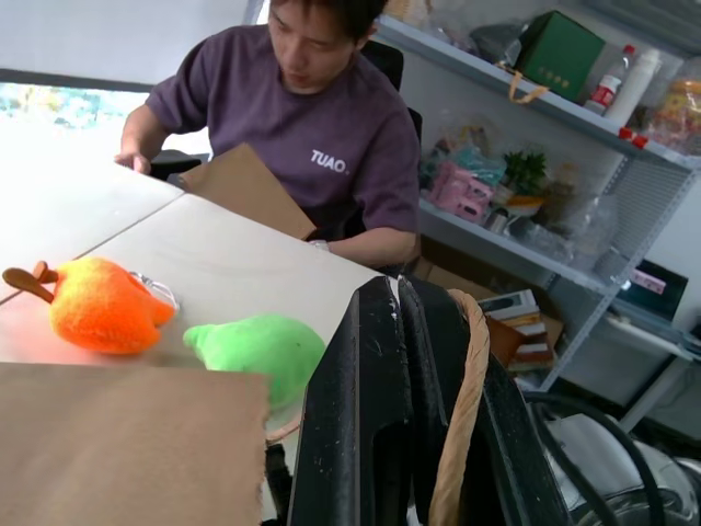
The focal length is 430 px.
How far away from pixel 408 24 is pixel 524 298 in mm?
952

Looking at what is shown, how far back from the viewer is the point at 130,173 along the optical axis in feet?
1.939

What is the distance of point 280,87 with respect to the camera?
828mm

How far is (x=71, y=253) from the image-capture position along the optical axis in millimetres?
386

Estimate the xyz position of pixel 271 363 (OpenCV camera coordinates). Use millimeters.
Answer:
(-56, 70, 299)

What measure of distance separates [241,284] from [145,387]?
0.864 feet

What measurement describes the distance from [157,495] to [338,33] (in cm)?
72.2

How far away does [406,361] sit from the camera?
0.217 feet

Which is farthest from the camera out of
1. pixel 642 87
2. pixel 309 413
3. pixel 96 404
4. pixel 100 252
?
pixel 642 87

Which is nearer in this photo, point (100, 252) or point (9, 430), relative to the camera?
point (9, 430)

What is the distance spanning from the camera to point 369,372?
0.204 ft

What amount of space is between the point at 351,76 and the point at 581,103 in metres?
0.988

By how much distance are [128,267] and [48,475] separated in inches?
10.79

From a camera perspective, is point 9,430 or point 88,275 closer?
point 9,430

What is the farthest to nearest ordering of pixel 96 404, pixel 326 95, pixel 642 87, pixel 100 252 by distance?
pixel 642 87 > pixel 326 95 > pixel 100 252 > pixel 96 404

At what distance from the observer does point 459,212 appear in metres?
1.572

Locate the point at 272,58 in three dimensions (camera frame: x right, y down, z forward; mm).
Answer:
(-152, -393, 826)

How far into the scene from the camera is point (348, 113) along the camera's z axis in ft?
2.772

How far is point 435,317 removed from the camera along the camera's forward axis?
7.2 cm

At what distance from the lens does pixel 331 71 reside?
77.8cm

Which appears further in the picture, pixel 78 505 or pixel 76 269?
pixel 76 269

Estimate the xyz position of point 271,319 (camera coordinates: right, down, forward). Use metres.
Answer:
(-0.061, 0.043, 0.328)

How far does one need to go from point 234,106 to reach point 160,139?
19.6 cm
